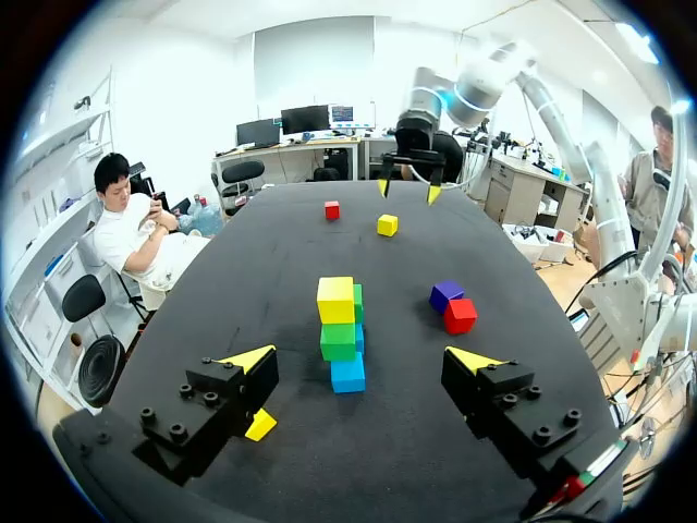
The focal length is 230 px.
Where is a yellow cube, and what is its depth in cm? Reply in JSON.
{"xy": [334, 291], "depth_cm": 19.4}
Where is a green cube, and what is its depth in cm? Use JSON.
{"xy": [338, 340], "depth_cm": 18.8}
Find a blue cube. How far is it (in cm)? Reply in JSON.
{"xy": [346, 373], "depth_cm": 19.2}
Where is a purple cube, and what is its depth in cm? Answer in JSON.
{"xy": [447, 291], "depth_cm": 27.4}
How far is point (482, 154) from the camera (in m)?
1.907
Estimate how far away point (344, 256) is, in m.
0.392
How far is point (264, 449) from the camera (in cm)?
14.7
